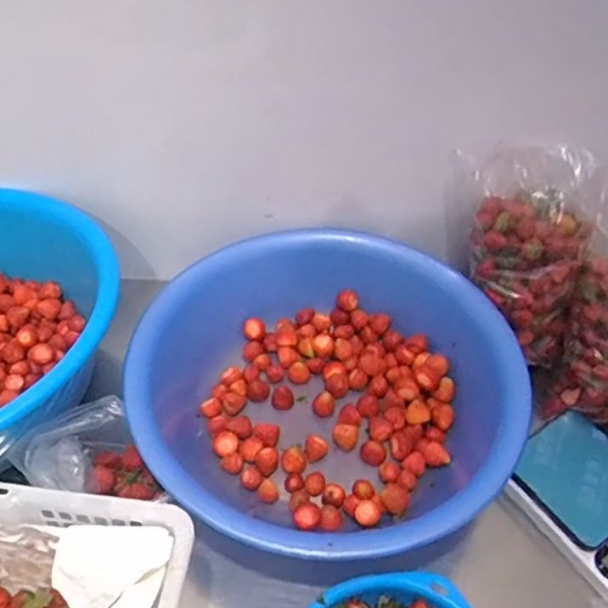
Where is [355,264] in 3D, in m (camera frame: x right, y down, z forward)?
(0.066, -0.050, 0.768)

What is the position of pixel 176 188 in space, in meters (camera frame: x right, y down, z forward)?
(-0.175, -0.158, 0.820)

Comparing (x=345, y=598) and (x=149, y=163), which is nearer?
(x=345, y=598)

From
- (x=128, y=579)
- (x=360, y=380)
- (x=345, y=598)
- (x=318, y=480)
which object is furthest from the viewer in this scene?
(x=360, y=380)

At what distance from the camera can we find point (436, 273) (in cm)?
73.6

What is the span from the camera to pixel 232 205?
2.778 feet

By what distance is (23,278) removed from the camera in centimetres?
78.7

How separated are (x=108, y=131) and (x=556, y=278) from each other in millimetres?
568

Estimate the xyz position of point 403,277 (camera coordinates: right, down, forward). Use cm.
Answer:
(12.4, -3.3, 75.0)

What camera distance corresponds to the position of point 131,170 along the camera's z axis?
0.787 meters

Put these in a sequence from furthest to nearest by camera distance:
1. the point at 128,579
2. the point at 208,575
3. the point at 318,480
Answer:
1. the point at 318,480
2. the point at 208,575
3. the point at 128,579

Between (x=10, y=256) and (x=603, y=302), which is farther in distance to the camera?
(x=10, y=256)

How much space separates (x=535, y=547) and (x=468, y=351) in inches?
8.63

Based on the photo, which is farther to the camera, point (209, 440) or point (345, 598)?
point (209, 440)

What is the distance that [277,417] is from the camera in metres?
0.717

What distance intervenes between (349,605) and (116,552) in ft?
0.680

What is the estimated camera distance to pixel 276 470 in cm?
65.6

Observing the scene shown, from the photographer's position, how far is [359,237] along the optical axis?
0.770 meters

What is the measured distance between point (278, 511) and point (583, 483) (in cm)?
32.3

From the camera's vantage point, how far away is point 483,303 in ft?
2.332

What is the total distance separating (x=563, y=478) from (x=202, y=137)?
59.0cm

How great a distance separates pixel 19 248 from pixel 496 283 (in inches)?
23.58

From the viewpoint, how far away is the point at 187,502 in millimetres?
522
